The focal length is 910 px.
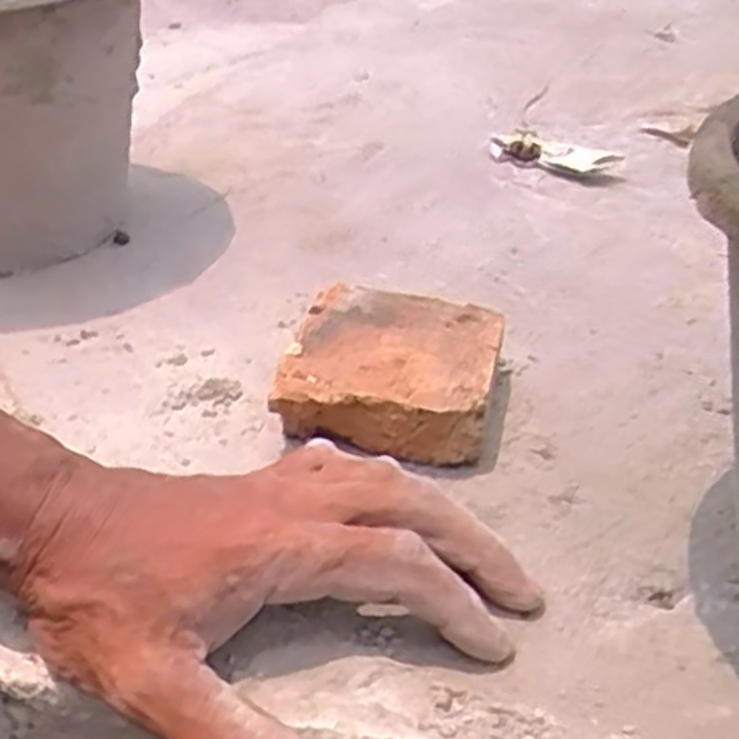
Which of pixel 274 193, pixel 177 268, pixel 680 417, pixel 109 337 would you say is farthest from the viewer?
pixel 274 193

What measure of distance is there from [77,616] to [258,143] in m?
0.516

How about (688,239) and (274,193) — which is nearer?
(688,239)

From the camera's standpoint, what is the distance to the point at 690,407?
45.2cm

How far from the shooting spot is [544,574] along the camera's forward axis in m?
0.357

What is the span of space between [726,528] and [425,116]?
0.548m

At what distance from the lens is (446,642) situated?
0.326 meters

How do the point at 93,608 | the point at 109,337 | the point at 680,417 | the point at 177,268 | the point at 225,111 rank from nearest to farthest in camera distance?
the point at 93,608 < the point at 680,417 < the point at 109,337 < the point at 177,268 < the point at 225,111

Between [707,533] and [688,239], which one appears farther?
[688,239]

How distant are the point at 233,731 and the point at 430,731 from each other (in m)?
0.064

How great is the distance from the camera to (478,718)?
0.983 feet

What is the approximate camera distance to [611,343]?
19.51 inches

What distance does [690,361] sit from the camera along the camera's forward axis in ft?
1.580

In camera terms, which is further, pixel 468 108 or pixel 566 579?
pixel 468 108

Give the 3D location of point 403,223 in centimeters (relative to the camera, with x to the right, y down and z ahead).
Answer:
(2.3, -10.0, 61.9)

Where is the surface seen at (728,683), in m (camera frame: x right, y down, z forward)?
(0.128, 0.112, 0.318)

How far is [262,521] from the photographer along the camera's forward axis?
303 mm

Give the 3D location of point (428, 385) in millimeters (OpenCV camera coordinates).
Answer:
(26, 7, 400)

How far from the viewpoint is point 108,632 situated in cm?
29.0

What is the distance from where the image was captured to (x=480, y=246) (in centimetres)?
59.6

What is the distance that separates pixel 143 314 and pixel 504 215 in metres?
0.266

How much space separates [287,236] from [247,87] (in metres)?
0.313

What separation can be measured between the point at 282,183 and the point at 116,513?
41.1cm
